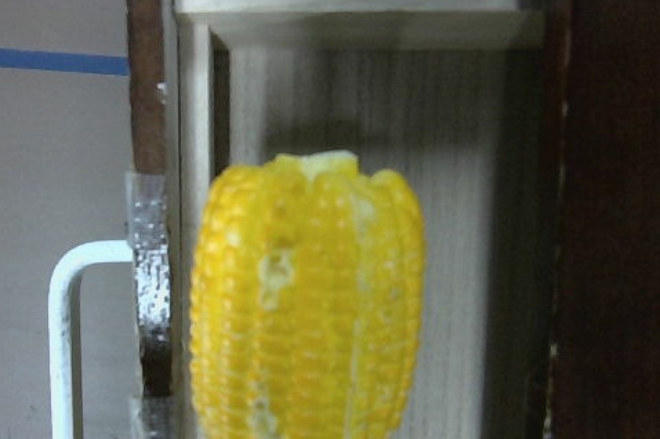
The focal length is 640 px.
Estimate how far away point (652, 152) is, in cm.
14.9
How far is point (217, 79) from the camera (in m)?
0.226
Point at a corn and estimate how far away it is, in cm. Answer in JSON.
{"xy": [307, 269], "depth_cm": 11.8}
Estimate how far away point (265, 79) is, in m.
0.227
